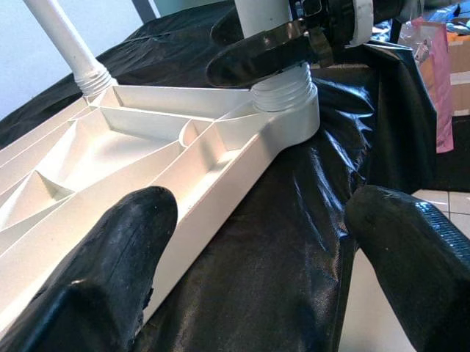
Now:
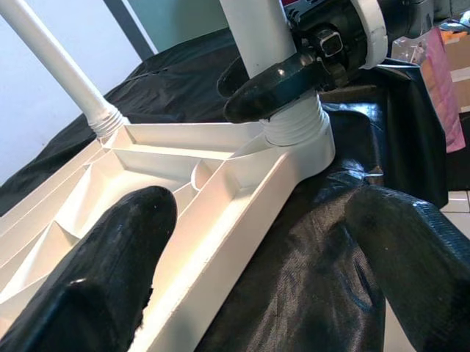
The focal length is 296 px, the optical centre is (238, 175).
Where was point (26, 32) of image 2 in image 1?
out of view
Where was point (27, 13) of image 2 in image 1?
out of view
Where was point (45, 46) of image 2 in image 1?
out of view
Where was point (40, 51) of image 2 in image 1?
out of view
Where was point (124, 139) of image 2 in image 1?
[111, 100]
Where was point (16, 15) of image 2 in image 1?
out of view
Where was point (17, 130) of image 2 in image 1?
out of view
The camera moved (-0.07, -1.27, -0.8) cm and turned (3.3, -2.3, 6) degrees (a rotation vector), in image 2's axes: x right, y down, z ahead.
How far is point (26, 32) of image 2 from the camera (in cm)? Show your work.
In image 1: out of view, so can't triangulate
Depth by eye ~ 33.3 cm
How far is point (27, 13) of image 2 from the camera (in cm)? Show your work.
In image 1: out of view, so can't triangulate
Depth by eye ~ 33.0 cm
